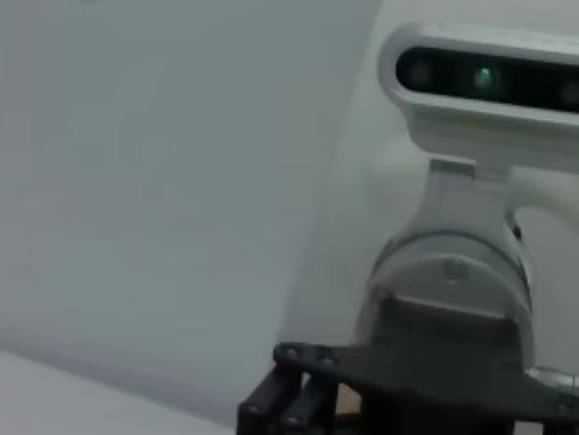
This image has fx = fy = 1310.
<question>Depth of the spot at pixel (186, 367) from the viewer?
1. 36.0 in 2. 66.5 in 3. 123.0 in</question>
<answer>1</answer>
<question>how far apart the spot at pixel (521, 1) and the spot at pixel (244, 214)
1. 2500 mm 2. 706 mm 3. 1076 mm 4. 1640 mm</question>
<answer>3</answer>
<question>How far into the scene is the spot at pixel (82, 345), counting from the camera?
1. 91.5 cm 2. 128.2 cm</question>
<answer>1</answer>
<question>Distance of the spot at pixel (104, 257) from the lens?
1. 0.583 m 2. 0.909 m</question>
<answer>2</answer>
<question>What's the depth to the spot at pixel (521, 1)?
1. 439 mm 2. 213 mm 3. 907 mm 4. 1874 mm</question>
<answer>4</answer>
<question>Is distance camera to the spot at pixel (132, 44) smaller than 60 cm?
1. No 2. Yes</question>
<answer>1</answer>
